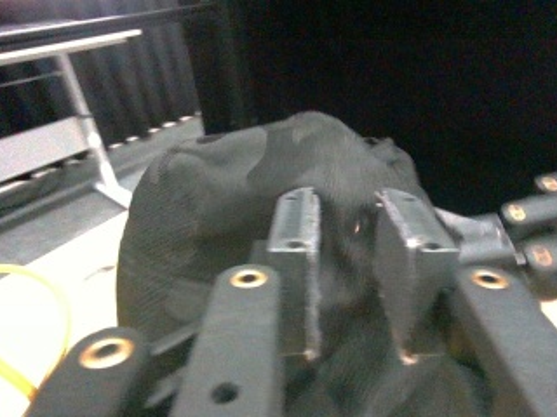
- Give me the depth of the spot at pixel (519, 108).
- 80.6 centimeters
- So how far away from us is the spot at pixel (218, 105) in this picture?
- 155.6 centimeters
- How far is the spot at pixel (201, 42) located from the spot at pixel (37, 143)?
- 80.6 centimeters
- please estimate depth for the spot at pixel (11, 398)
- 35.8 centimeters
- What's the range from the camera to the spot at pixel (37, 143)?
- 162.9 centimeters
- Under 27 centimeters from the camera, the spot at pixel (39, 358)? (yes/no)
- no
